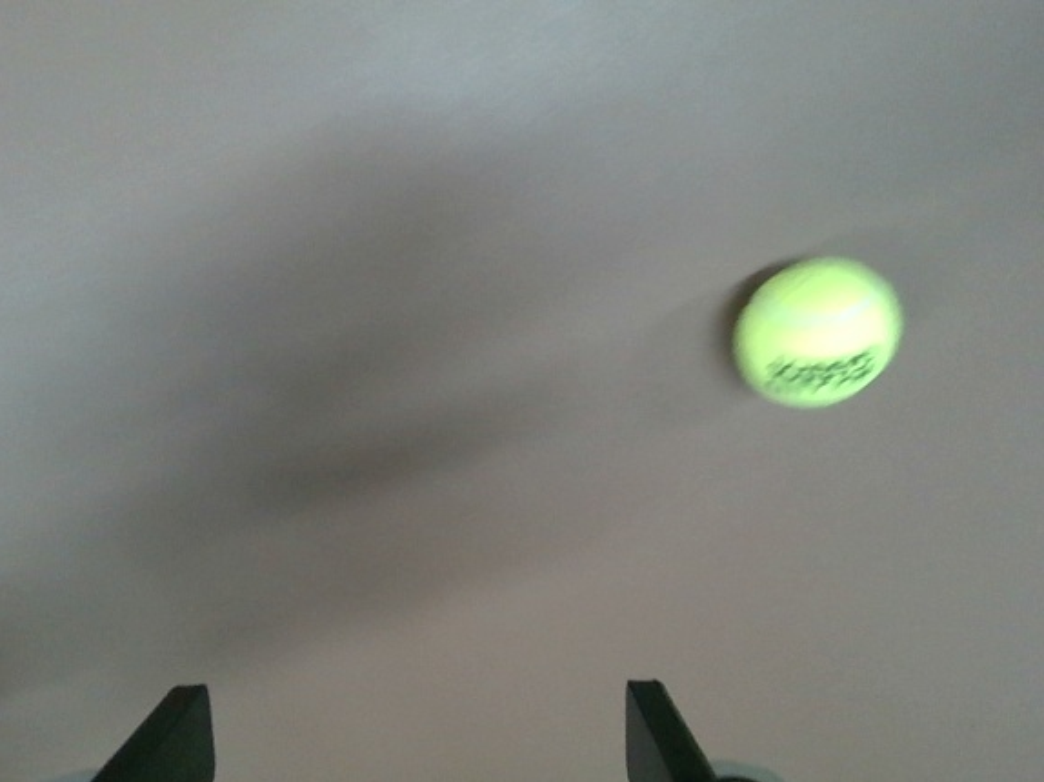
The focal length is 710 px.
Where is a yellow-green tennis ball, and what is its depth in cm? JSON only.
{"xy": [819, 328], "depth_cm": 31.3}
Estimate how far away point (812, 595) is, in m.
0.442
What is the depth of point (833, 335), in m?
0.311
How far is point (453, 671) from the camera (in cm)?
45.6
